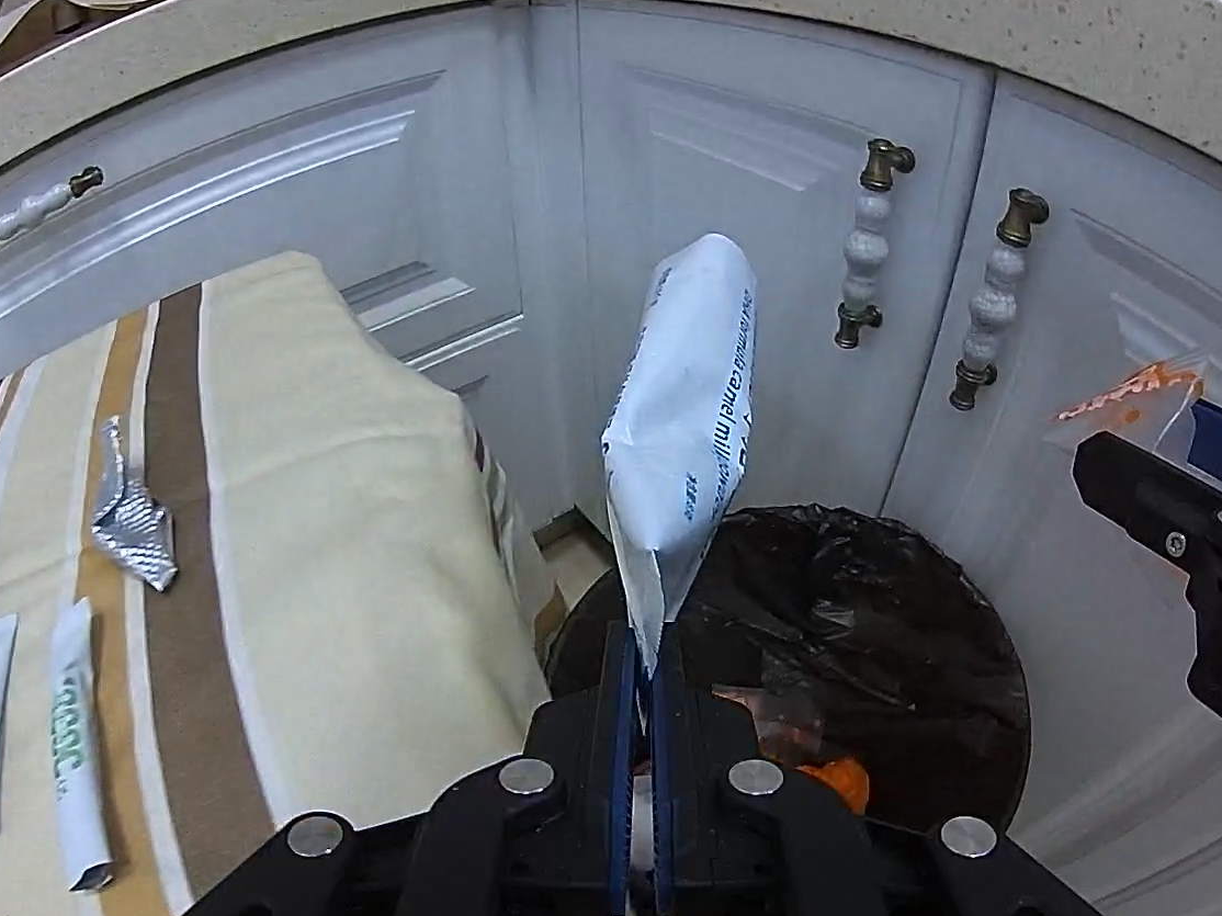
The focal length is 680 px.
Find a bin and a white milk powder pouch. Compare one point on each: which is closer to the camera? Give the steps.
Bin: at (872, 580), depth ≈ 43.3 cm
White milk powder pouch: at (687, 416), depth ≈ 13.2 cm
Depths: 13.2 < 43.3
Closer: white milk powder pouch
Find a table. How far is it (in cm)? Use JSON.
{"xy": [292, 472], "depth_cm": 21.4}
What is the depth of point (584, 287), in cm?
62.1
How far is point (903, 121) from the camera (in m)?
0.283
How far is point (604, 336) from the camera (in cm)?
63.1
